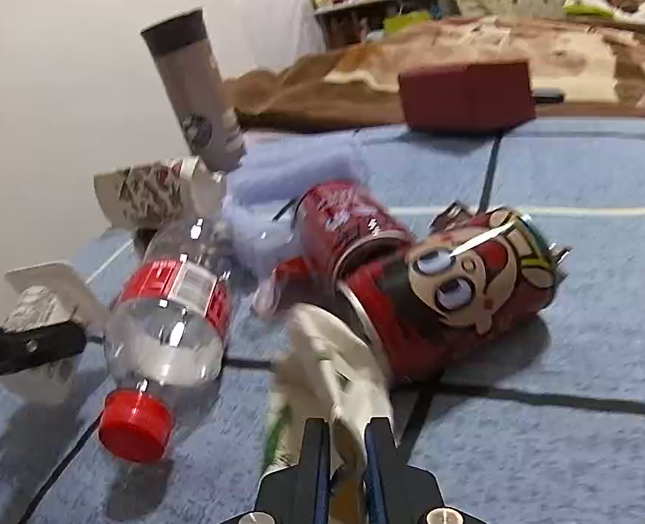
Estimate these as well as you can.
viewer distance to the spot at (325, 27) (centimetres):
234.5
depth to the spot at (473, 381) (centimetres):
17.4
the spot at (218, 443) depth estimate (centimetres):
18.3
